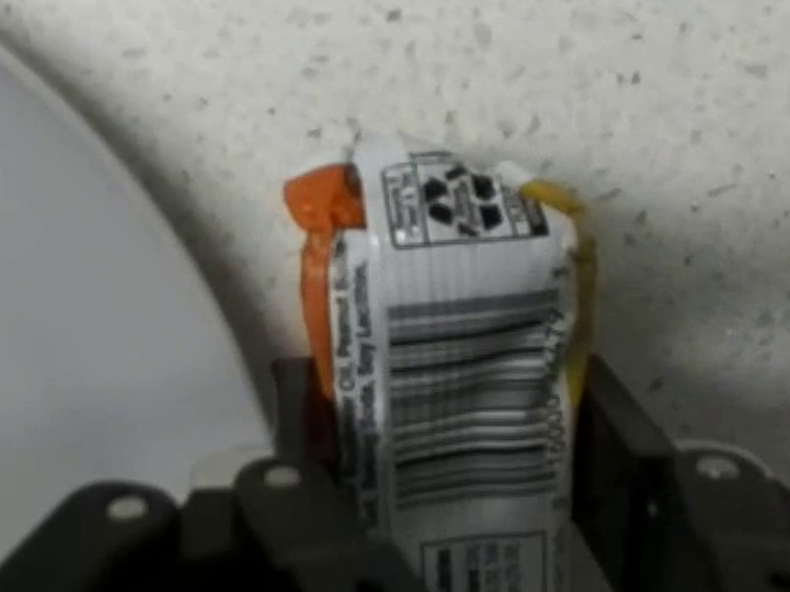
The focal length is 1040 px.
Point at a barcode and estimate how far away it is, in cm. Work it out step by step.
Location: (472, 347)
Endpoints: (390, 402), (557, 392)
Span in pixels = √((557 - 390)² + (402 - 392)²) = 167 px
Actual span ≈ 2.4 cm
Distance = focal length × actual span / span in pixels = 1040 × 2.4 / 167 = 14.9 cm
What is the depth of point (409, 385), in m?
0.15
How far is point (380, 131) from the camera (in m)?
0.18
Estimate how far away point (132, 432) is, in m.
0.19
